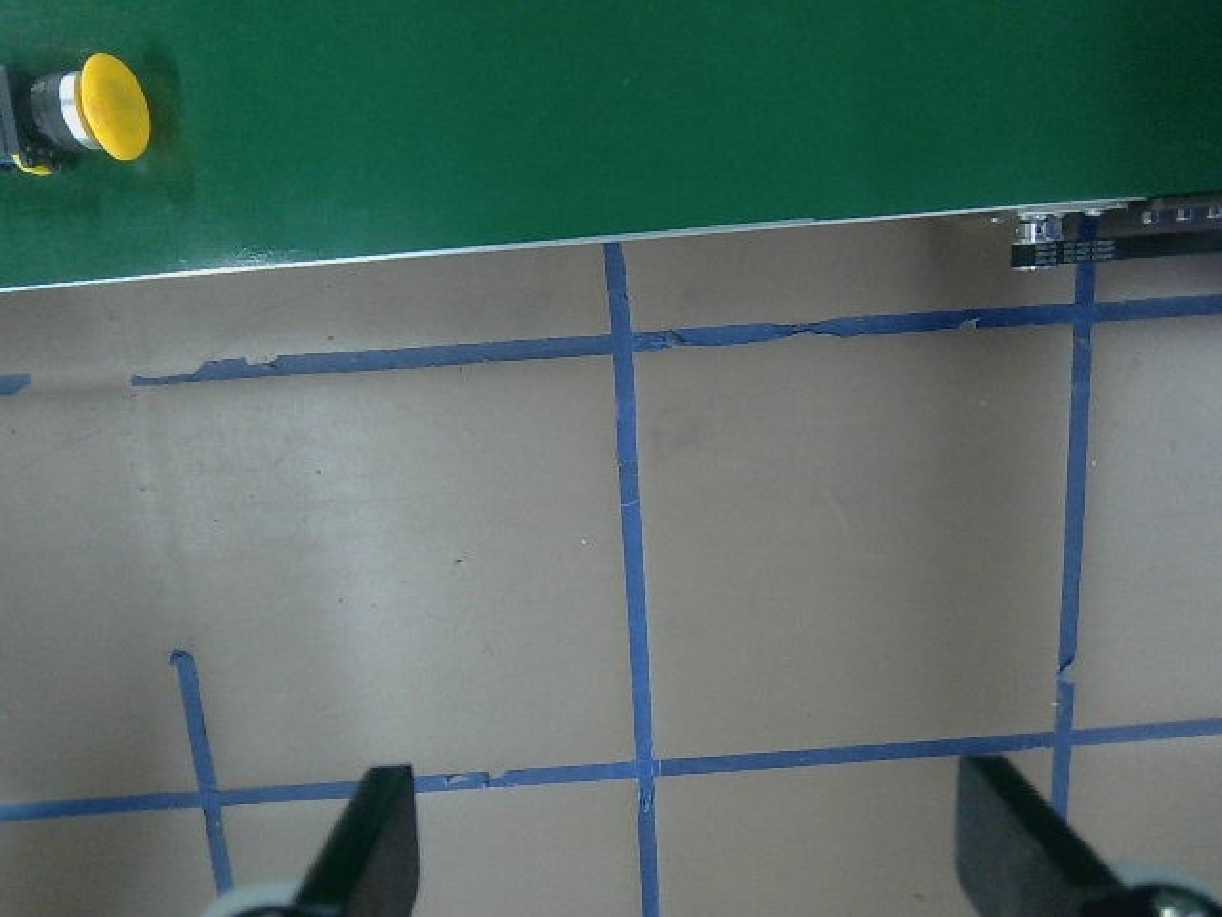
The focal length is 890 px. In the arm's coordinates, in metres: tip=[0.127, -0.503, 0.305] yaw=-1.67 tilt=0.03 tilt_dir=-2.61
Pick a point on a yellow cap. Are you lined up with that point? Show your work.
Yellow cap: at (111, 96)
Going straight down, the gripper lands at: (627, 487)
Error right in the picture ≈ -0.200 m
Error up in the picture ≈ 0.175 m
Picture right, in the arm's axes = (cos(yaw), sin(yaw)) = (cos(-1.67), sin(-1.67)) = (-0.099, -0.995)
Picture up, in the arm's axes = (-sin(yaw), cos(yaw)) = (0.995, -0.099)
Move = error right · picture right + error up · picture up = -0.200 · (-0.099, -0.995) + 0.175 · (0.995, -0.099) = (0.194, 0.182) m
New position = tip + move = (0.127, -0.503) + (0.194, 0.182) = (0.321, -0.321) m
Length of the move = √(0.194² + 0.182²) = 0.266 m
Lined up (within 0.02 m)? 0.266 ≥ 0.02, so no
